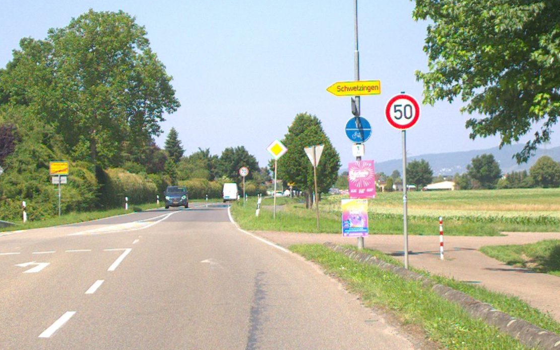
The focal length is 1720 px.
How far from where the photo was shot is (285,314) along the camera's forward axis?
18.6 metres

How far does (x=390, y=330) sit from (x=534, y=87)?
1626 centimetres

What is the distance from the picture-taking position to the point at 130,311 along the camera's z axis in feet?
61.6

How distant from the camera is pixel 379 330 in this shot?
55.7ft

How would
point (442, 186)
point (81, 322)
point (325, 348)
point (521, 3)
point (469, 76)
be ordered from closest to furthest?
point (325, 348) < point (81, 322) < point (442, 186) < point (521, 3) < point (469, 76)

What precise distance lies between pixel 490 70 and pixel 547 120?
60.2 inches

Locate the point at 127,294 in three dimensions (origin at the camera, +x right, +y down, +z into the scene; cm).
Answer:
(-189, 147, 2127)

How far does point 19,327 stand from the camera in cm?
1685

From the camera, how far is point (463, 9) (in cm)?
3263

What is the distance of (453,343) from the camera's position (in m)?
15.0

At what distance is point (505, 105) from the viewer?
1426 inches

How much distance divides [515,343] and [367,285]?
29.3ft

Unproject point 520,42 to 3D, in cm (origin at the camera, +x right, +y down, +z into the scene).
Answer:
(446, -244, 3203)

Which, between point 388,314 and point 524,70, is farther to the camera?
point 524,70

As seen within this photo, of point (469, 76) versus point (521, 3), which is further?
point (469, 76)

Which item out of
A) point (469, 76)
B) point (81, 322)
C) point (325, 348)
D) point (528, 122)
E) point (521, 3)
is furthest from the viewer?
point (528, 122)

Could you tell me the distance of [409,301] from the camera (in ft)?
63.4

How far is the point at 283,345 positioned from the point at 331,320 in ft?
8.80

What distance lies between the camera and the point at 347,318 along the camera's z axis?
18.0 m

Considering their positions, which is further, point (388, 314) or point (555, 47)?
point (555, 47)

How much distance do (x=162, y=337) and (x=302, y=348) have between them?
1427 millimetres

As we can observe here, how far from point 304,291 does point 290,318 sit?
12.0 feet

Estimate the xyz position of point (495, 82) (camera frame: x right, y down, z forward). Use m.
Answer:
(4.34, -1.84, 34.78)
